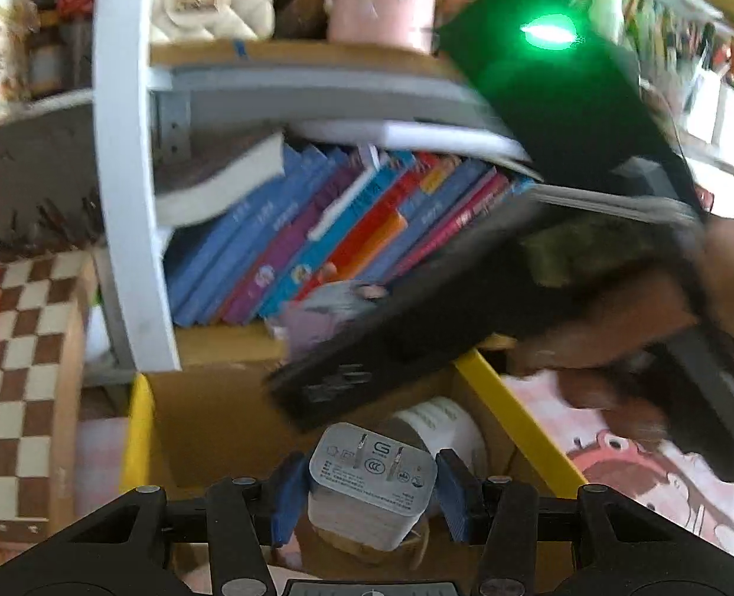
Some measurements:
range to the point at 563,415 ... 0.427 m
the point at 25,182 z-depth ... 0.490 m
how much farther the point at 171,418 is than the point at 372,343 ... 0.167 m
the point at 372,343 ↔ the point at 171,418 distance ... 0.228 m
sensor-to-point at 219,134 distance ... 0.552 m
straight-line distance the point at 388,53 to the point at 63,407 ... 0.379 m
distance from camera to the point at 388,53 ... 0.323 m
